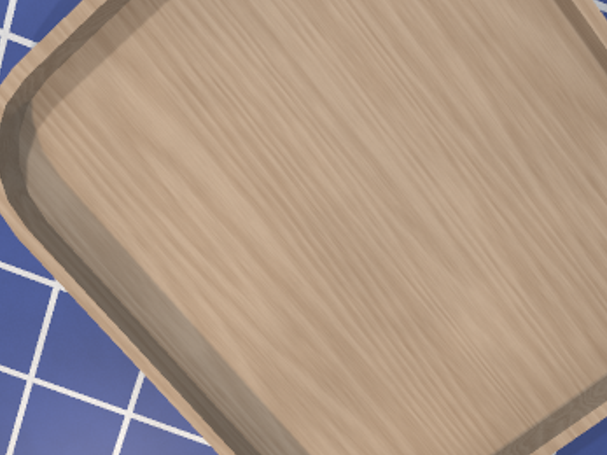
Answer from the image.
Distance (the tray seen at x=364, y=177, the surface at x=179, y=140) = 0.062 metres
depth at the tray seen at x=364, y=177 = 0.248 metres
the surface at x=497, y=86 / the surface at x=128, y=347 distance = 0.146 metres
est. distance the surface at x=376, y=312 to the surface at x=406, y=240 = 0.027 metres
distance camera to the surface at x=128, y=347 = 0.250 metres
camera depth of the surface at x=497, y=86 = 0.239 metres
